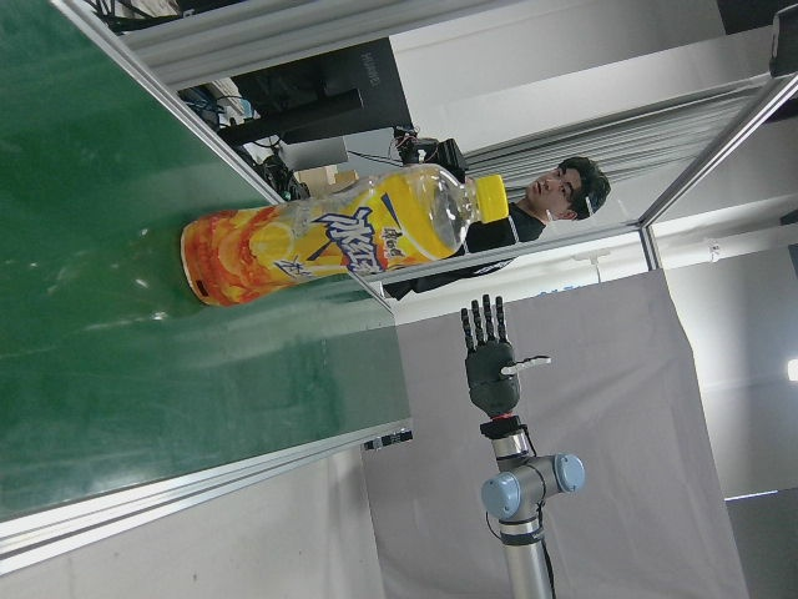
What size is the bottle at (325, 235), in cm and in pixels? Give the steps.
Actual size: about 21.7 cm
Endpoints: (185, 269), (505, 193)
Size in pixels = sqrt((505 - 185)^2 + (269 - 193)^2) = 329 px
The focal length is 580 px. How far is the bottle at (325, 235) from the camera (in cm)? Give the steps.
Distance = focal length * actual size / size in pixels = 580 * 21.7 / 329 = 38.3 cm
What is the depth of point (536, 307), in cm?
161.5
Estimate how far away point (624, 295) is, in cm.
158.1
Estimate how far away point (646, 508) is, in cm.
148.1
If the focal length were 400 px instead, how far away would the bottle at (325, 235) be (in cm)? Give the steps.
Distance = focal length * actual size / size in pixels = 400 * 21.7 / 329 = 26.4 cm
